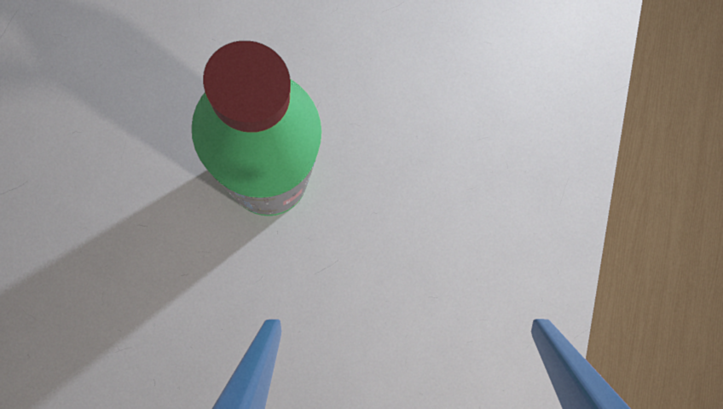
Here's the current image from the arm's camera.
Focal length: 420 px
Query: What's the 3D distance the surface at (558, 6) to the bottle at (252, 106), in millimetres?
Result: About 385 mm
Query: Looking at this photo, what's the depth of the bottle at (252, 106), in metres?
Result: About 0.148 m
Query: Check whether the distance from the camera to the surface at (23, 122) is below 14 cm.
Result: No
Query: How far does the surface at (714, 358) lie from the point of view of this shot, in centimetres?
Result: About 132.6 cm
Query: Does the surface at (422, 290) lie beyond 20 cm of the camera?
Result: Yes
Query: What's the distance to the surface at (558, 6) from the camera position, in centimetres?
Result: About 41.2 cm
